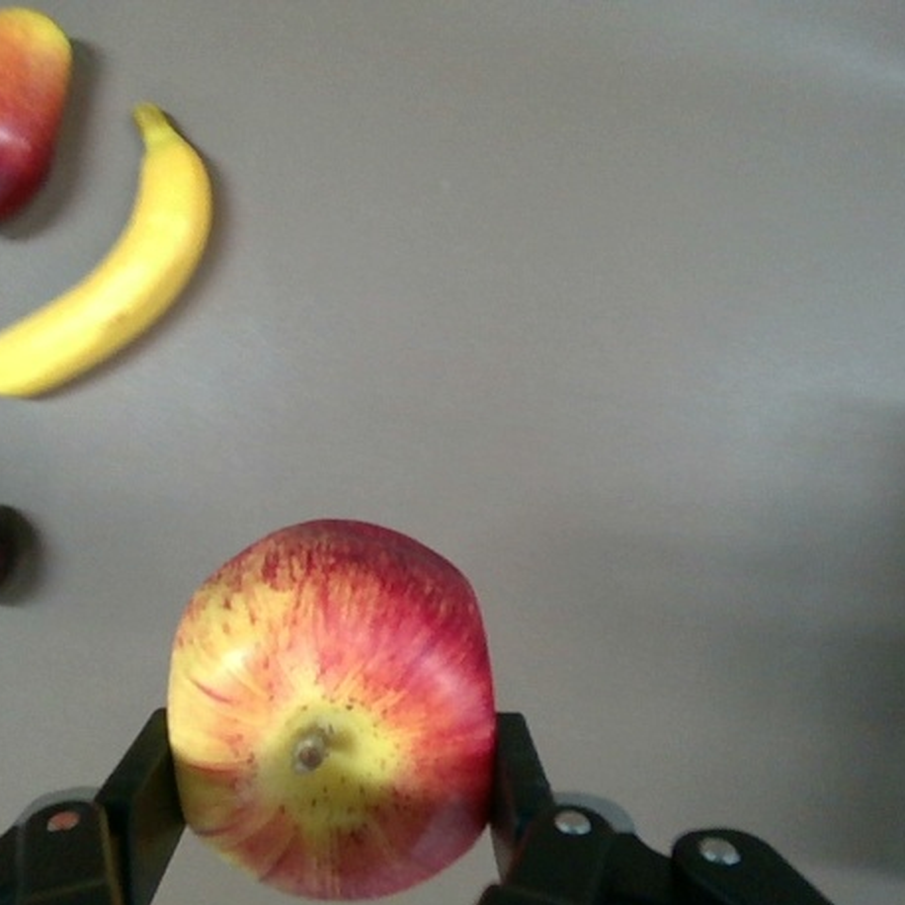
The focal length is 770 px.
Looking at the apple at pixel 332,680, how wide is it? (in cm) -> 5.9
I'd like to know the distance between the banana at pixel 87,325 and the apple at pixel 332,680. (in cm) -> 34.7
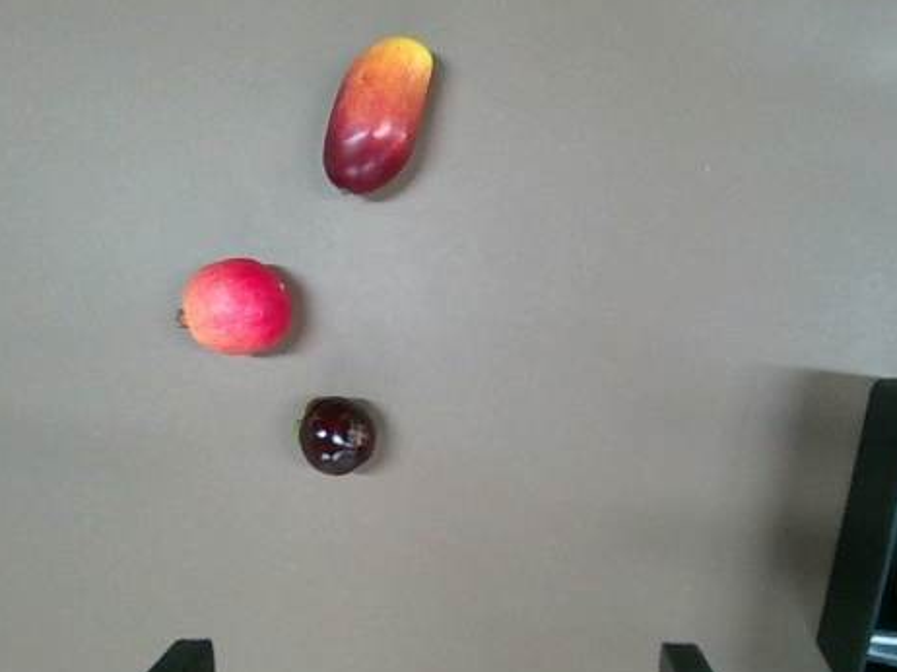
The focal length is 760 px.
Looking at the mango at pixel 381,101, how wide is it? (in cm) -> 6.3
